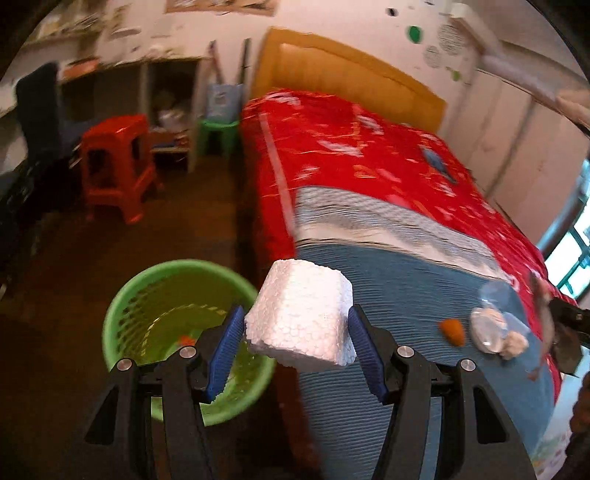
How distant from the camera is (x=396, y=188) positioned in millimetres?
601

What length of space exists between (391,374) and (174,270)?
376mm

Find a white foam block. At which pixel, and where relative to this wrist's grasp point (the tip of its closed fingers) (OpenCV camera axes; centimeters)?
(301, 314), offset (0.4, -0.3, -2.0)

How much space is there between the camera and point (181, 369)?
0.063 metres

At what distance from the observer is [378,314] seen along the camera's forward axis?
26.7 cm

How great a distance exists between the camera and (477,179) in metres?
1.591

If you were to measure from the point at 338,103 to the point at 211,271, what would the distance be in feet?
4.439

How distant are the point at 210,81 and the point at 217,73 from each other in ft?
0.278

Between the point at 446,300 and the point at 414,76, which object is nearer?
the point at 446,300

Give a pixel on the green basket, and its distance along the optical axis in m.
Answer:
(122, 318), 0.279 m

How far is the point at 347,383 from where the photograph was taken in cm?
20.6

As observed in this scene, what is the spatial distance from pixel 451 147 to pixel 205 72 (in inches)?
93.56

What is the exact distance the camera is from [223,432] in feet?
1.535

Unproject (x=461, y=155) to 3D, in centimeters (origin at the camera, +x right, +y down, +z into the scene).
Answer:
(172.1, -98.9, 171.1)

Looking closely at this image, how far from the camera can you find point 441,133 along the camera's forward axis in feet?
5.932

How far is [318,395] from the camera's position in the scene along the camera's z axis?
0.204m

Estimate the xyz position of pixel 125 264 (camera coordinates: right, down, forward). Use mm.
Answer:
(-693, 52, 748)

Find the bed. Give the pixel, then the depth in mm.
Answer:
(406, 281), 320 mm

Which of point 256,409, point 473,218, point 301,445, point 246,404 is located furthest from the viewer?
point 473,218

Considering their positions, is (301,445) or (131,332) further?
(131,332)
